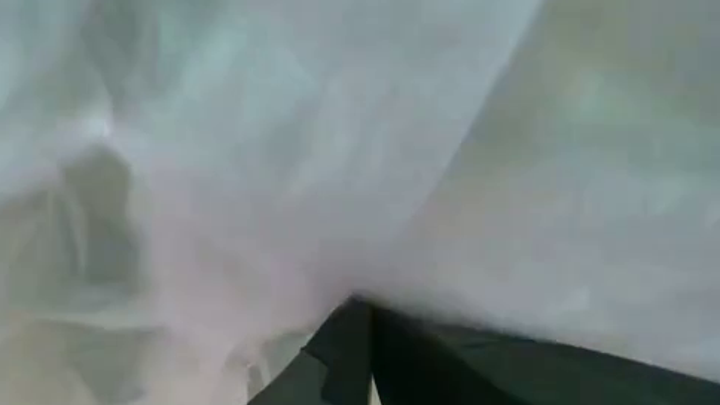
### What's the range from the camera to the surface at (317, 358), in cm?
roughly 7.1 centimetres

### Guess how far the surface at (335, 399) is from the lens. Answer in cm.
roughly 5.9 centimetres

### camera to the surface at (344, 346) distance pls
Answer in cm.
roughly 7.6 centimetres

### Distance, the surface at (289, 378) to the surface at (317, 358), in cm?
roughly 0.7 centimetres

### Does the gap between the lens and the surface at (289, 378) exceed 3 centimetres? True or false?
true

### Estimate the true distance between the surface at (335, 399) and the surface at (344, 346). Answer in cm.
roughly 1.7 centimetres

